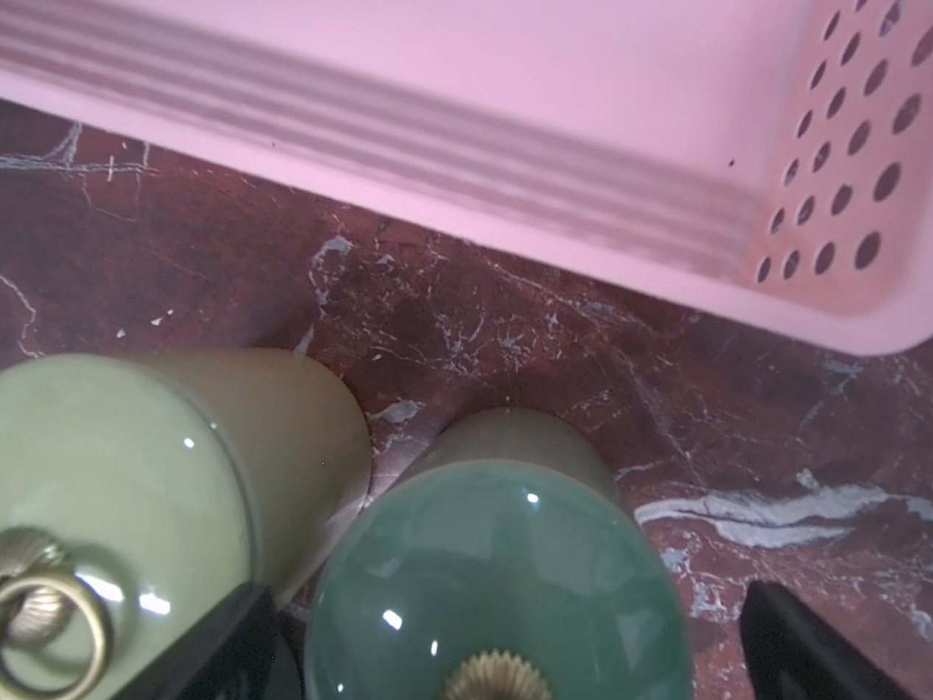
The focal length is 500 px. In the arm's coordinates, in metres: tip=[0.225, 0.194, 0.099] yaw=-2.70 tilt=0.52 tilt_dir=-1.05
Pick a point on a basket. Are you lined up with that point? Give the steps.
Basket: at (687, 95)
Spot straight below the gripper: (508, 608)
Offset right in the image ≈ 0.060 m
Offset up in the image ≈ 0.133 m
Image right, in the arm's axes = (cos(yaw), sin(yaw)) = (cos(-2.70), sin(-2.70)) = (-0.904, -0.427)
Image up, in the arm's axes = (-sin(yaw), cos(yaw)) = (0.427, -0.904)
Move = offset right × image right + offset up × image up = 0.060 × (-0.904, -0.427) + 0.133 × (0.427, -0.904) = (0.003, -0.146) m
Goal = tip + move = (0.225, 0.194) + (0.003, -0.146) = (0.228, 0.048) m
Distance to move = √(0.003² + (-0.146)²) = 0.146 m
Lined up (within 0.02 m)? 0.146 ≥ 0.02, so no
